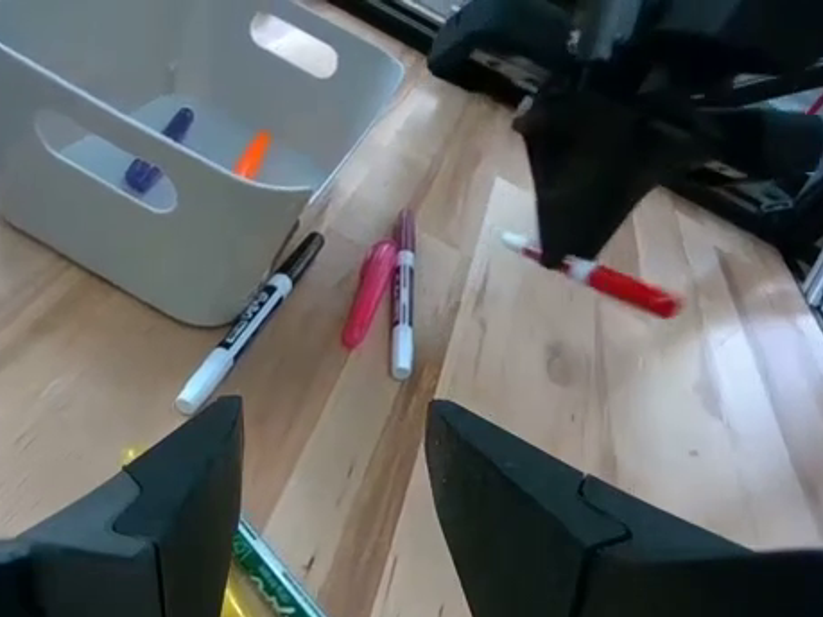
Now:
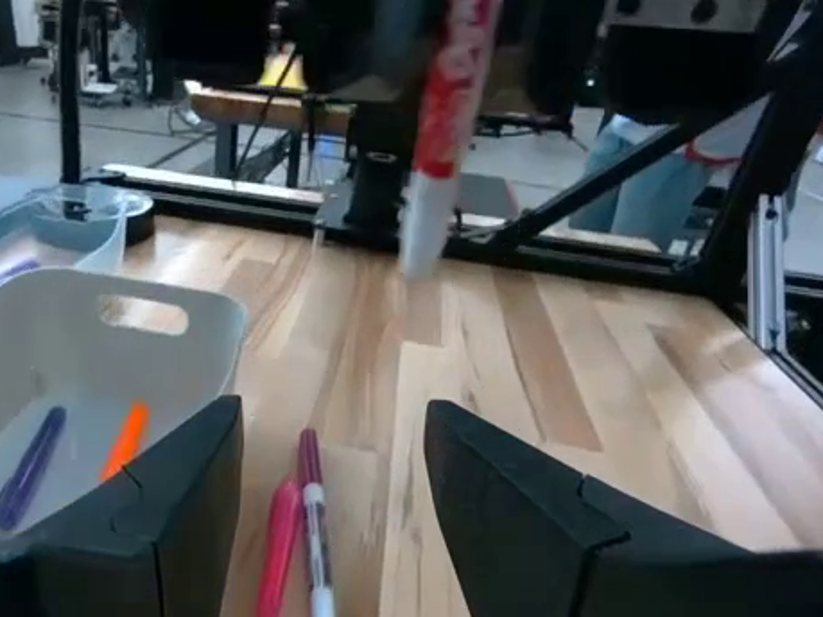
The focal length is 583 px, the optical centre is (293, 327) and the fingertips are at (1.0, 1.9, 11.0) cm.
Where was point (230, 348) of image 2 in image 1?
[373, 108]
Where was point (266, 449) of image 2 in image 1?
[363, 215]
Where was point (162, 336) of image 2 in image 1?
[305, 74]
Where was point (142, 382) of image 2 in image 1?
[270, 115]
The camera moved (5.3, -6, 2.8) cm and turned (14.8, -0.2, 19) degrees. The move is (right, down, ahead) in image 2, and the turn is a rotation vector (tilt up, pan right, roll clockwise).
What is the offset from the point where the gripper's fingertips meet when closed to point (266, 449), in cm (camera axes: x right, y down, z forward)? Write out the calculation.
Match in image 1: (363, 215)
Lens distortion: small
Corrected for the turn = (363, 215) rotated by (-14.8, 0.2, -19) degrees = (349, 348)
Shift in y = 348 - 449 = -101 px
Pixels from centre = 348 - 327 = 21 px
Depth = (focal length × move down - pixels from centre × move ahead) / shift = (583 × (-6) - 21 × 2.8) / (-101) = (-3498 - 58.8) / (-101) = -3556.8 / (-101) = 35.2 cm
Right of the camera = (x - centre x) × depth / focal length = (266 - 293) × 35.2 / 583 = -1.6 cm
Down from the camera = (y - centre y) × depth / focal length = (449 - 327) × 35.2 / 583 = 7.4 cm
From the fingertips = (right, down, depth) - fingertips = (-1.6, 7.4, 35.2) - (1.0, 1.9, 11.0) = (-2.6, 5.5, 24.2) cm
Is that point where the fingertips would close? no
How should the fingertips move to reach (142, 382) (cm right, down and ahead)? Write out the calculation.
Match in image 1: (270, 115)
Lens distortion: small
Corrected for the turn = (270, 115) rotated by (-14.8, 0.2, -19) degrees = (233, 289)
Shift in y = 289 - 382 = -93 px
Pixels from centre = 289 - 327 = -38 px
Depth = (focal length × move down - pixels from centre × move ahead) / shift = (583 × (-6) - (-38) × 2.8) / (-93) = (-3498 - (-106.4)) / (-93) = -3391.6 / (-93) = 36.5 cm
Right of the camera = (x - centre x) × depth / focal length = (142 - 293) × 36.5 / 583 = -9.5 cm
Down from the camera = (y - centre y) × depth / focal length = (382 - 327) × 36.5 / 583 = 3.4 cm
From the fingertips = (right, down, depth) - fingertips = (-9.5, 3.4, 36.5) - (1.0, 1.9, 11.0) = (-10.5, 1.5, 25.5) cm
Is that point where the fingertips would close? no
